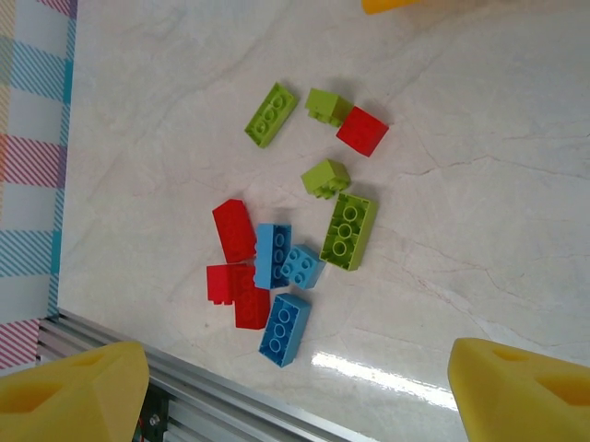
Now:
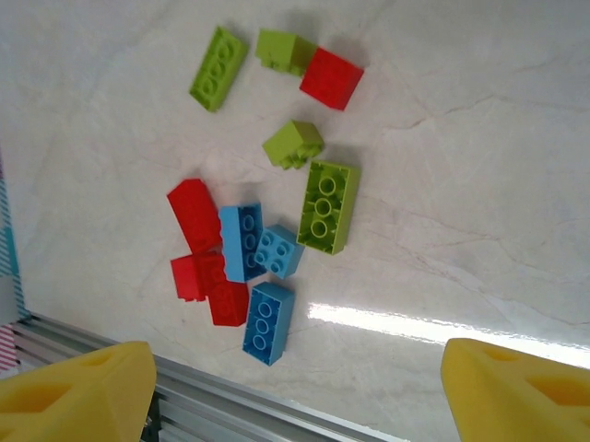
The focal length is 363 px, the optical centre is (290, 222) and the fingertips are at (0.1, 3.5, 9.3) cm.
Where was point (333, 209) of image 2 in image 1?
[352, 233]
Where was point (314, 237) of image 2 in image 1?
[335, 255]
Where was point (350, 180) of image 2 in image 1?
[369, 210]
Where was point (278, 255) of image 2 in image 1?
[302, 268]
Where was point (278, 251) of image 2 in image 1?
[303, 265]
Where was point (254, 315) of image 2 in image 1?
[274, 320]
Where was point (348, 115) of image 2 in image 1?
[373, 160]
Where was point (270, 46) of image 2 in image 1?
[317, 101]
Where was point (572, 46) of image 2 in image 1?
[546, 125]
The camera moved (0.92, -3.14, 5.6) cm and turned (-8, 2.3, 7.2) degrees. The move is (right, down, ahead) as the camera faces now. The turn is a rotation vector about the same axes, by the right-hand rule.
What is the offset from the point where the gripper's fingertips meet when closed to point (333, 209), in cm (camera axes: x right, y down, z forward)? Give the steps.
Match in image 1: (352, 233)
Lens distortion: small
Without the rotation = (352, 233) rotated by (8, -2.3, -7.2) degrees = (335, 175)
Disparity in y = 175 - 209 = -34 px
Pixels from centre = 175 - 222 = -47 px
Depth = (focal length * move down - pixels from centre * move ahead) / disparity = (363 * (-3.14) - (-47) * 5.6) / (-34) = (-1139.82 - (-263.2)) / (-34) = -876.62 / (-34) = 25.8 cm
Right of the camera = (x - centre x) * depth / focal length = (333 - 290) * 25.8 / 363 = 3.1 cm
Down from the camera = (y - centre y) * depth / focal length = (209 - 222) * 25.8 / 363 = -0.9 cm
From the fingertips = (right, down, depth) - fingertips = (3.1, -0.9, 25.8) - (0.1, 3.5, 9.3) = (3.0, -4.4, 16.5) cm
Is that point where the fingertips would close? no
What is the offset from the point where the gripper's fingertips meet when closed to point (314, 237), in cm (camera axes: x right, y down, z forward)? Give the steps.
Match in image 1: (335, 255)
Lens distortion: small
Without the rotation = (335, 255) rotated by (8, -2.3, -7.2) degrees = (321, 199)
Disparity in y = 199 - 237 = -38 px
Pixels from centre = 199 - 222 = -23 px
Depth = (focal length * move down - pixels from centre * move ahead) / disparity = (363 * (-3.14) - (-23) * 5.6) / (-38) = (-1139.82 - (-128.8)) / (-38) = -1011.02 / (-38) = 26.6 cm
Right of the camera = (x - centre x) * depth / focal length = (314 - 290) * 26.6 / 363 = 1.8 cm
Down from the camera = (y - centre y) * depth / focal length = (237 - 222) * 26.6 / 363 = 1.1 cm
From the fingertips = (right, down, depth) - fingertips = (1.8, 1.1, 26.6) - (0.1, 3.5, 9.3) = (1.7, -2.4, 17.3) cm
Is that point where the fingertips would close? no
